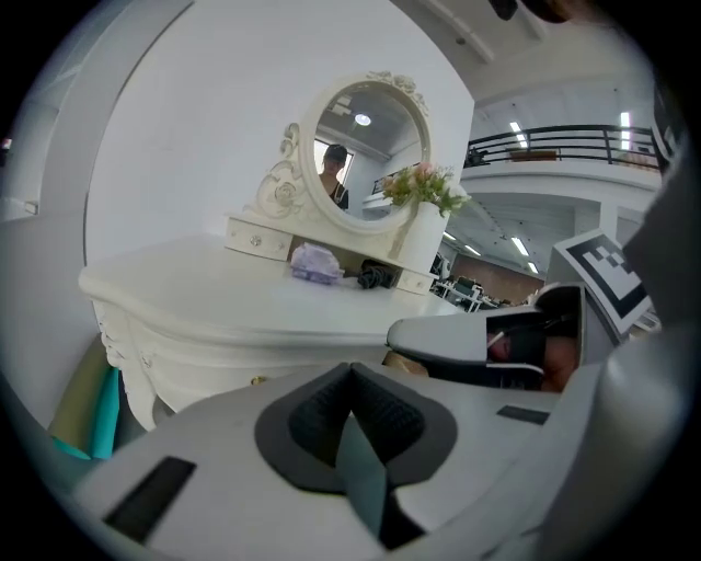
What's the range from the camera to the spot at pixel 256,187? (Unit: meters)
0.424 meters, roughly.
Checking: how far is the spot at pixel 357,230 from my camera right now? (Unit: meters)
About 0.564 meters from the camera.
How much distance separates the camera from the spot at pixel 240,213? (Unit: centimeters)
I'd say 43.0 centimeters.
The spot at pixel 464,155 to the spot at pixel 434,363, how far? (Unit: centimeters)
Roughly 110.3 centimeters in a straight line.
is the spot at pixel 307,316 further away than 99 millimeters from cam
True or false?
true
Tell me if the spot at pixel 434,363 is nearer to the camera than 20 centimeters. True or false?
true
